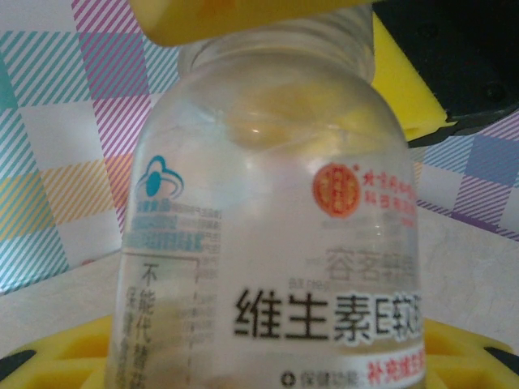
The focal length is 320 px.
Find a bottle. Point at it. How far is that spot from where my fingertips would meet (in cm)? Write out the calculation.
Where the fingertips would meet: at (257, 315), depth ≈ 9.3 cm
Bottle: at (268, 244), depth ≈ 4.8 cm
Forward = object depth − fingertip depth = 4.8 − 9.3 = -4.5 cm
Right of the fingertips ≈ 0.1 cm
Down from the fingertips ≈ -2.8 cm
Total distance = √(forward² + right² + down²) = √((-4.5)² + 0.1² + (-2.8)²) = 5.3 cm
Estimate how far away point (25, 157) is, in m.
0.427
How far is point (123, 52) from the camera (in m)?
0.465
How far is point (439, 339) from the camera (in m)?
0.064
